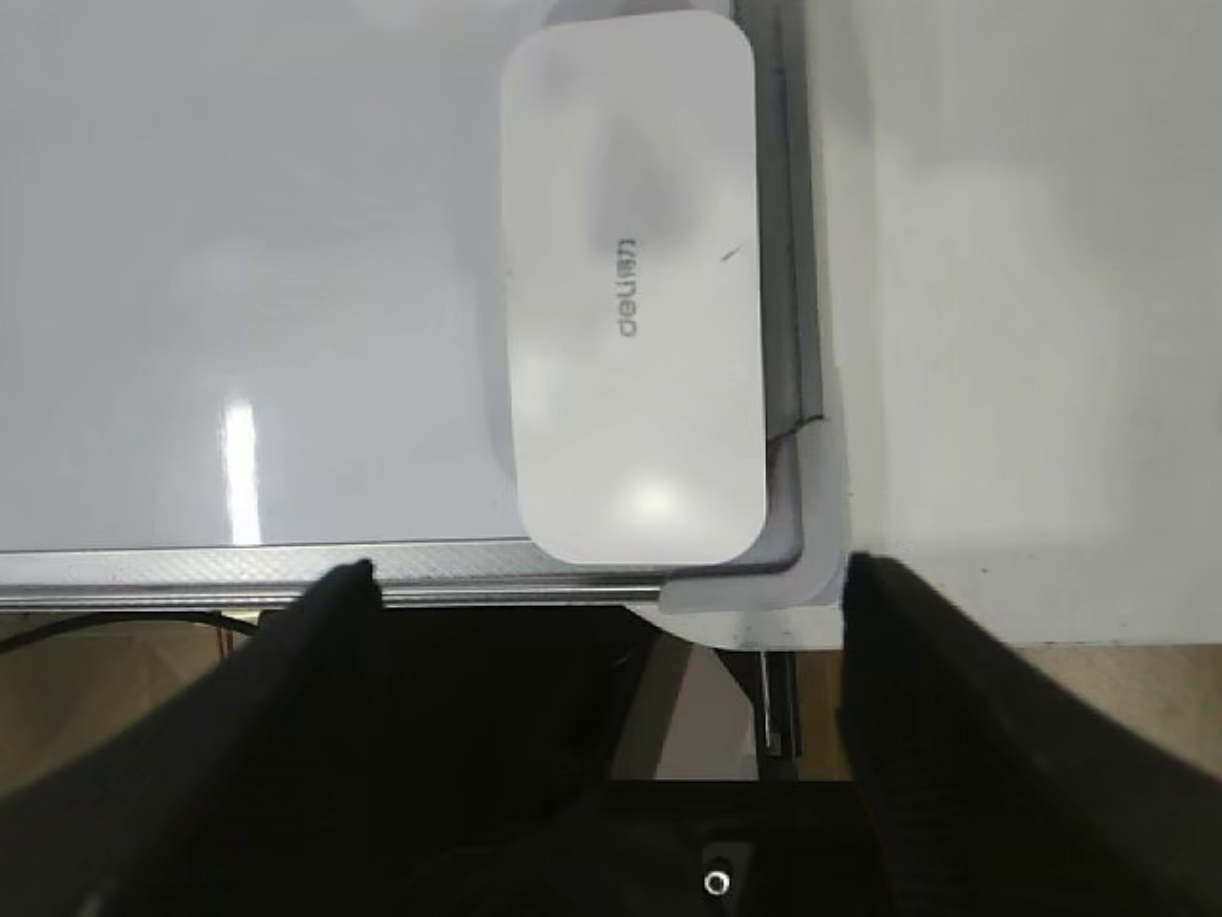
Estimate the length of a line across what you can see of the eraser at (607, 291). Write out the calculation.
True span: about 6.0 cm
Endpoints: (503, 294), (759, 287)
Span in the image = sqrt((759 - 503)^2 + (294 - 287)^2) = 256 px
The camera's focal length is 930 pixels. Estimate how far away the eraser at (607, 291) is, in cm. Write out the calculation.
Distance = focal length * true span / span in the image = 930 * 6.0 / 256 = 21.8 cm
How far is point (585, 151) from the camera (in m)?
0.220
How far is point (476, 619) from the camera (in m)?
0.273
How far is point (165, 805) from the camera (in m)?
0.070
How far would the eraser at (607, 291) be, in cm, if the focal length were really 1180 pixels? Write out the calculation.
Distance = focal length * true span / span in the image = 1180 * 6.0 / 256 = 27.7 cm
